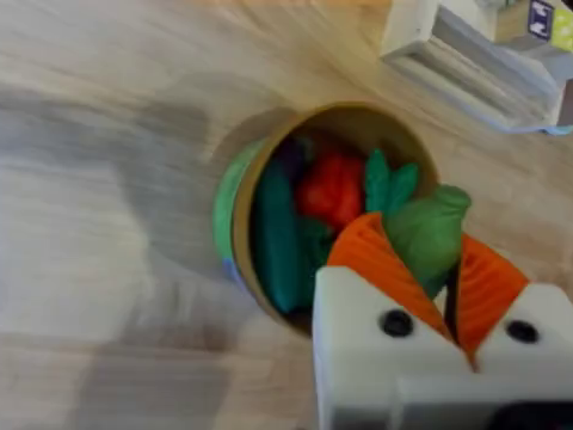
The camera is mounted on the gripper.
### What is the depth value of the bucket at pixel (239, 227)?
approximately 8.7 in

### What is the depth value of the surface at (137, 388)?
approximately 11.6 in

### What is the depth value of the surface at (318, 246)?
approximately 10.8 in

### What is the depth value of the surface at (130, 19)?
approximately 11.1 in

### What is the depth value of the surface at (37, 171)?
approximately 10.4 in

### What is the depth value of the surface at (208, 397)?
approximately 12.4 in

